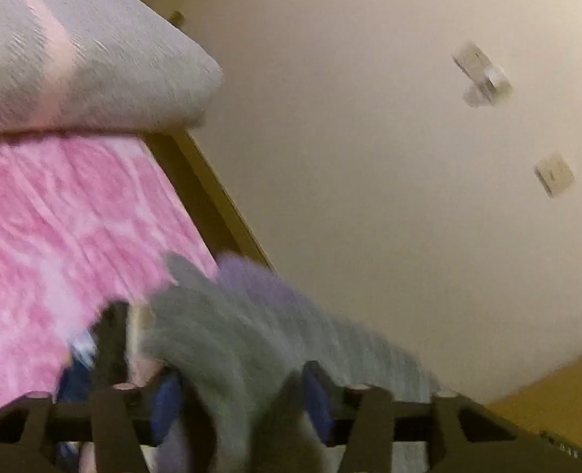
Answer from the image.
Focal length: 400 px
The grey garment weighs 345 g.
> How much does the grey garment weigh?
The grey garment weighs 345 g.
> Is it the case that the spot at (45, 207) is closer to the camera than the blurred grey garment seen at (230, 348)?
nope
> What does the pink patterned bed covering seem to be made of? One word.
Fabric
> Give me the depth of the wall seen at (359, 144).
1204 mm
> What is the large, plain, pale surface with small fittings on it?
A wall
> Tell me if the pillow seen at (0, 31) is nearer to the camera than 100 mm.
nope
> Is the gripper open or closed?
It is open.
